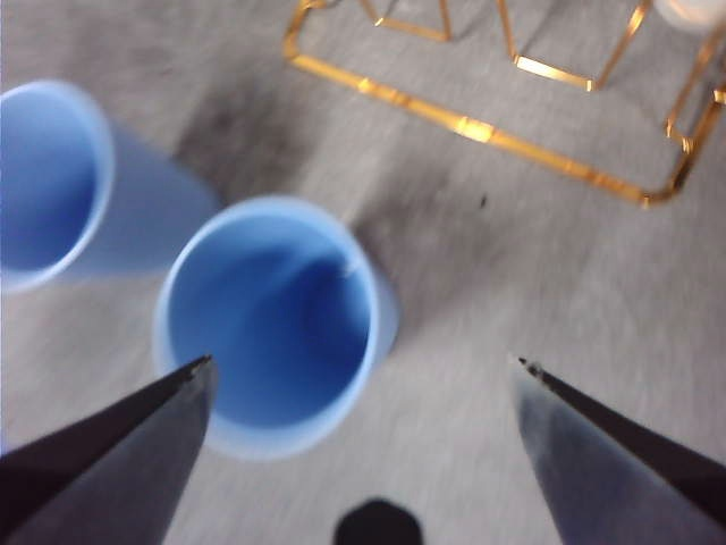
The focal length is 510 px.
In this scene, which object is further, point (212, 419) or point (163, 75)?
point (163, 75)

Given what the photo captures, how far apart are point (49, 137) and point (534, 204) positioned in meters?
0.241

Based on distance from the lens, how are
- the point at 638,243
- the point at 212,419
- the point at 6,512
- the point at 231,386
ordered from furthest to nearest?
the point at 638,243 > the point at 231,386 > the point at 212,419 > the point at 6,512

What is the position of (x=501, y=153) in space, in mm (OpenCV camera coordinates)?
(69, -62, 270)

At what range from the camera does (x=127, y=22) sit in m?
0.337

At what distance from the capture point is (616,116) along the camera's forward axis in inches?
10.16

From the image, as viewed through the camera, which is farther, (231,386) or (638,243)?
(638,243)

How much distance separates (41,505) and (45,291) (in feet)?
1.031

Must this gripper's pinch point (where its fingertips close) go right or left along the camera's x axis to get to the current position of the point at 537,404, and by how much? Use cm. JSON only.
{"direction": "right", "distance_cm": 3.8}

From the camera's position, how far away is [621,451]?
8.9cm

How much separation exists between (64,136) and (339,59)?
151 millimetres

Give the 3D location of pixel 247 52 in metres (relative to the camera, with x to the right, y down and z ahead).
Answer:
(-0.076, -0.133, 0.313)

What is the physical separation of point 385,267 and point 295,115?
10.6 cm

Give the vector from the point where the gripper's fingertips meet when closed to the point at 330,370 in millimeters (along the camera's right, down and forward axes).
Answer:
(-22, 27, 134)

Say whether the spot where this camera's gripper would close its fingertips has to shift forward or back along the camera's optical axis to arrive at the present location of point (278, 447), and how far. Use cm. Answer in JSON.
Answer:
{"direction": "forward", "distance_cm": 3.8}

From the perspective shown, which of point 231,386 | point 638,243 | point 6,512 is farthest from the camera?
point 638,243

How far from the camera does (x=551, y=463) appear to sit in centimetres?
11.2

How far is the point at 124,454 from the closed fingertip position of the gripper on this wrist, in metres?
0.063

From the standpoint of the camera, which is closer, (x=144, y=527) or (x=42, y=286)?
(x=144, y=527)

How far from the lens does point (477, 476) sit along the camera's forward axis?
0.853 feet

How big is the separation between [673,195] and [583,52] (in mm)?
86

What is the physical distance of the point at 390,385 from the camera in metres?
0.274

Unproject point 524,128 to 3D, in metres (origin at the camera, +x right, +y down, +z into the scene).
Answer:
(0.080, -0.074, 0.269)

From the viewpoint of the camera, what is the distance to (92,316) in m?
0.323

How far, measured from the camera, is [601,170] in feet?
0.845

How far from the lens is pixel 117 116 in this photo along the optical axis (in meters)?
0.331
